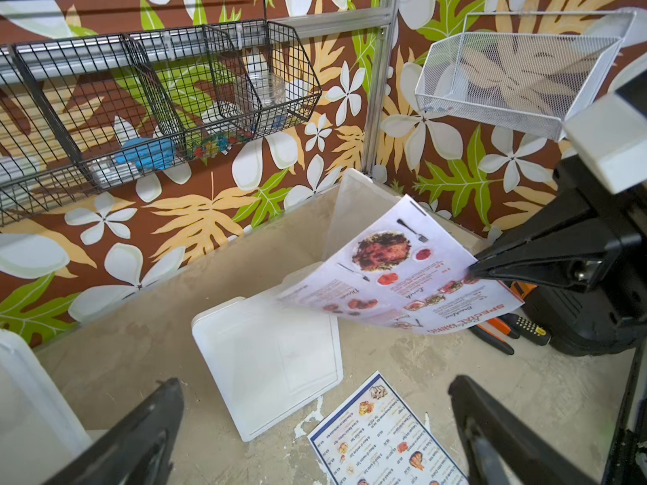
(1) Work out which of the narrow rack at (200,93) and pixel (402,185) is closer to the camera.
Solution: the narrow rack at (200,93)
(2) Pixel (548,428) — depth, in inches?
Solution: 16.2 inches
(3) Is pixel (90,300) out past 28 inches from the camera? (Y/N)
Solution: N
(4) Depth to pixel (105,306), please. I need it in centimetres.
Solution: 55.2 centimetres
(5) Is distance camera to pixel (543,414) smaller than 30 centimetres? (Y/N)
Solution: N
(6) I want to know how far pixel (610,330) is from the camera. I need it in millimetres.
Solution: 449 millimetres
